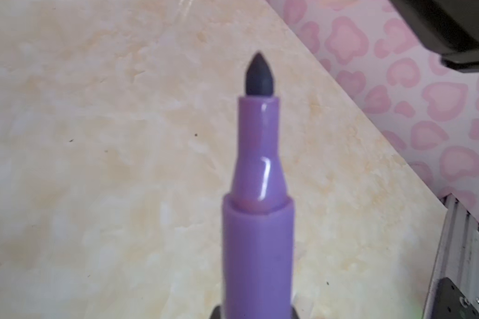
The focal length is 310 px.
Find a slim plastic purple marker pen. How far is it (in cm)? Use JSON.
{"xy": [259, 207], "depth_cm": 5.8}
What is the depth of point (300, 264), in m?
0.338
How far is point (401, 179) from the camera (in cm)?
54.4
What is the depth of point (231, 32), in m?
0.513
